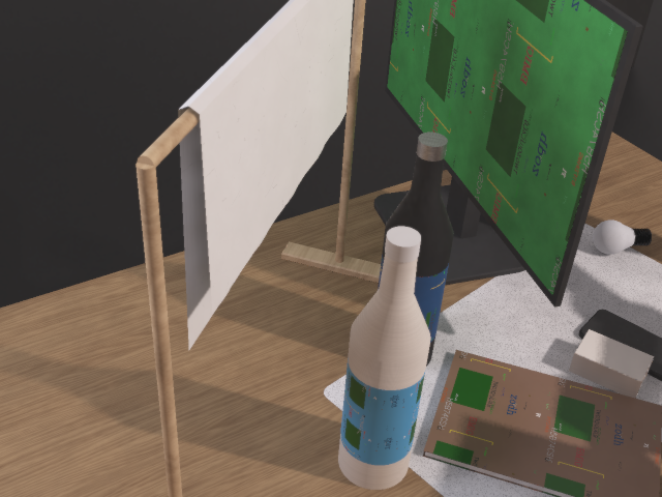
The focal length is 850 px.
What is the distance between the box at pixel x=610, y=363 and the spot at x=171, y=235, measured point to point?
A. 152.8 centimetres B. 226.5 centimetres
A. 152.8 centimetres
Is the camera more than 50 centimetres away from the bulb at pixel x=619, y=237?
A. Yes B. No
A. Yes
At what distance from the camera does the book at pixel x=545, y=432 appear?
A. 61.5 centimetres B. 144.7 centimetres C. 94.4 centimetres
C. 94.4 centimetres
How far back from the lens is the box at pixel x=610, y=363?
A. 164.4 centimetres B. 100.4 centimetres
B. 100.4 centimetres
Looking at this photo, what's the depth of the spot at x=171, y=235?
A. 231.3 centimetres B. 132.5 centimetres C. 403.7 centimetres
A. 231.3 centimetres
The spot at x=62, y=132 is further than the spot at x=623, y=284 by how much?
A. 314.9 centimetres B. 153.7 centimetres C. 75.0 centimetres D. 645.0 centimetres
B. 153.7 centimetres
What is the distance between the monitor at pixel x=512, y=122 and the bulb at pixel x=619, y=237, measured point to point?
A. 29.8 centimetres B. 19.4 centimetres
A. 29.8 centimetres
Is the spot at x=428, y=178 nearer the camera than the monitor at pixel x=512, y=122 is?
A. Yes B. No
A. Yes
